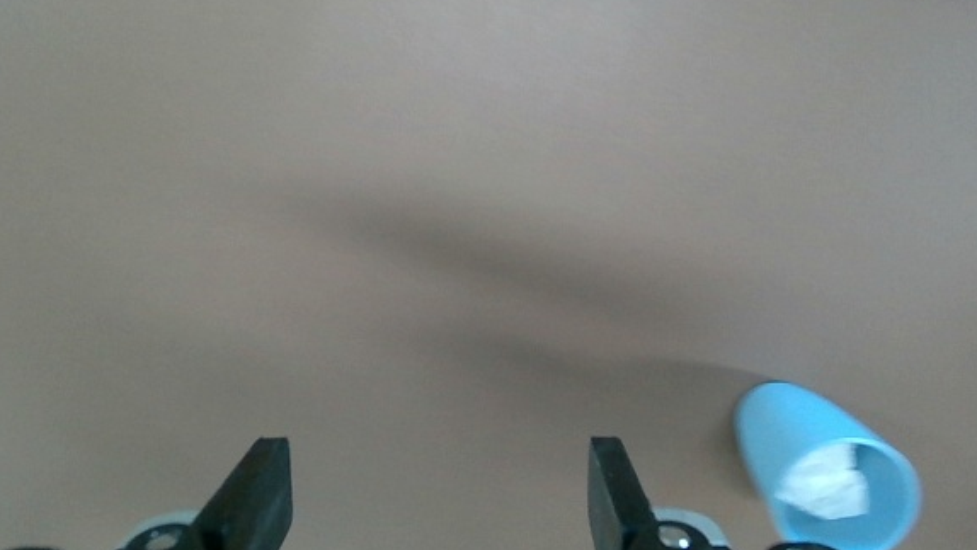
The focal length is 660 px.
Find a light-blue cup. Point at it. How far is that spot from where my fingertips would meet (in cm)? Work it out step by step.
Where the fingertips would meet: at (438, 462), depth ≈ 16.4 cm
Light-blue cup: at (783, 419), depth ≈ 40.6 cm
Ahead = object depth − fingertip depth = 40.6 − 16.4 = 24.2 cm
Right of the fingertips ≈ 19.8 cm
Down from the fingertips ≈ 6.5 cm
Distance = √(ahead² + right² + down²) = √(24.2² + 19.8² + 6.5²) = 31.9 cm
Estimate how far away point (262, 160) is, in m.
0.45
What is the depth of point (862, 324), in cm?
45.0
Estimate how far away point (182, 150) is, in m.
0.45
